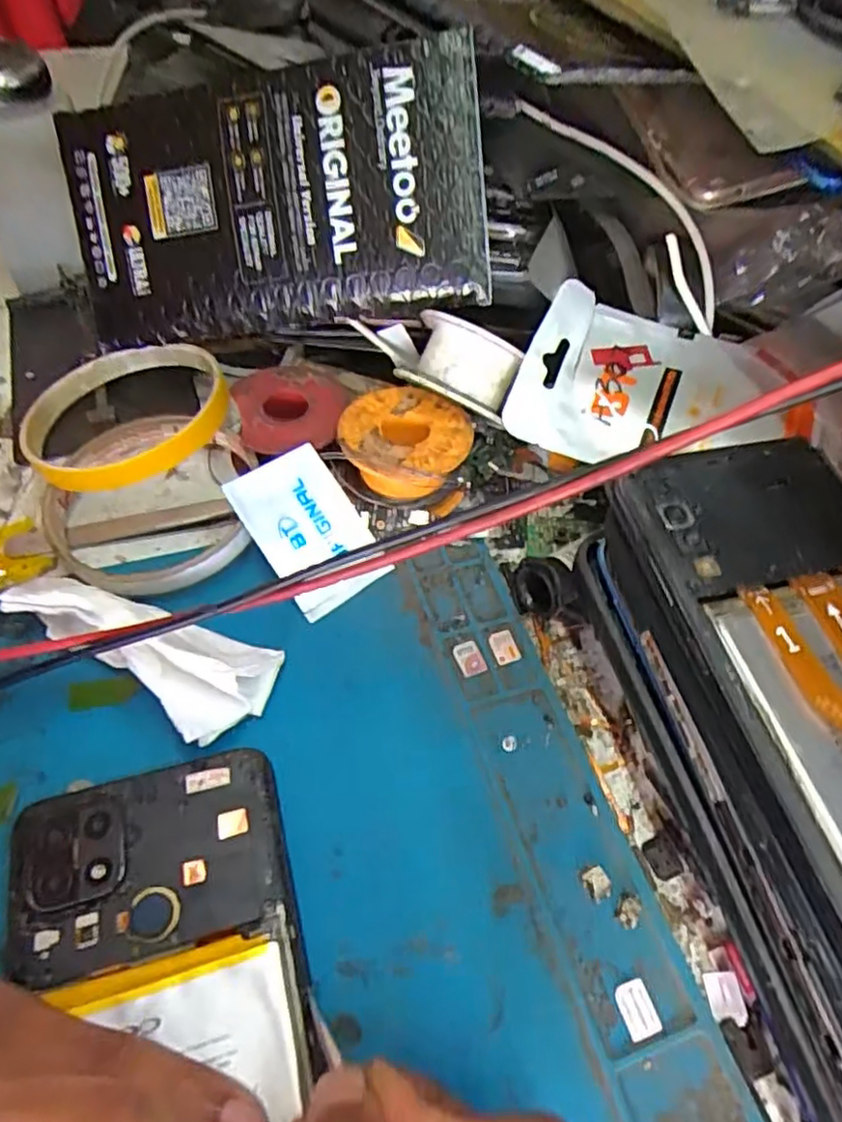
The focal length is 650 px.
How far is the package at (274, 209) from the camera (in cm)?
26.9
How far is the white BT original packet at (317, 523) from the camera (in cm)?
25.3
